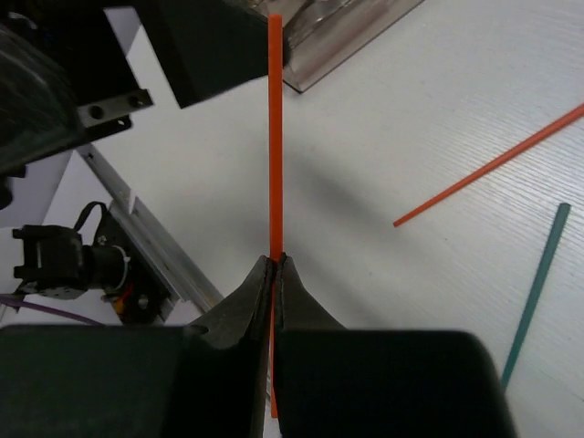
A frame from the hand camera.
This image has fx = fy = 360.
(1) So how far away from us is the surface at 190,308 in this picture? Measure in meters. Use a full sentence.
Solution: The range from the camera to the surface at 190,308 is 0.452 metres.
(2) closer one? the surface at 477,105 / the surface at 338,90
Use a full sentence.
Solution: Between the surface at 477,105 and the surface at 338,90, the one that comes first in depth is the surface at 477,105.
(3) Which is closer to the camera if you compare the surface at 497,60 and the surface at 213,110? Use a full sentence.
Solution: In this photo, of the surface at 497,60 and the surface at 213,110, the one closer to the camera is the surface at 497,60.
